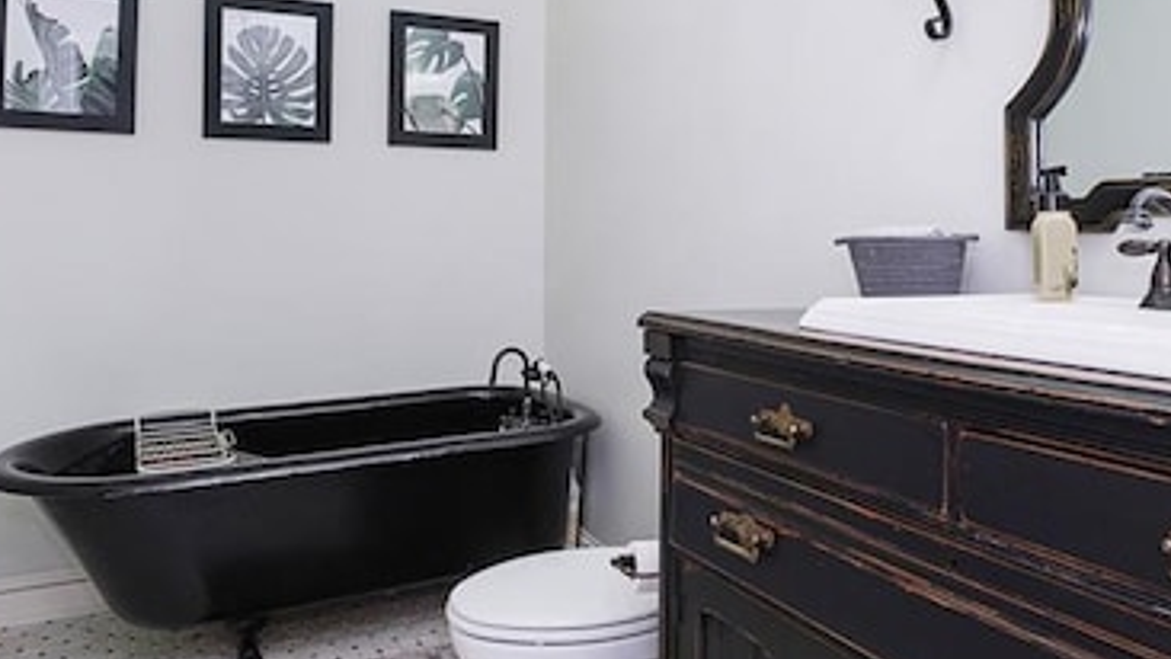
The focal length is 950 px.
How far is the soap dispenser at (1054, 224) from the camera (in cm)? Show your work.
Edges: (1051, 165), (1058, 300)
Real span: about 19.6 cm
Apparent span = sqrt((1058 - 1051)^2 + (300 - 165)^2) = 135 px
Distance = focal length * real span / apparent span = 950 * 19.6 / 135 = 137.9 cm
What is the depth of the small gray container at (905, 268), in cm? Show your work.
Edges: (835, 243), (977, 238)
Real span: about 24.2 cm
Apparent span = sqrt((977 - 835)^2 + (243 - 238)^2) = 142 px
Distance = focal length * real span / apparent span = 950 * 24.2 / 142 = 161.9 cm
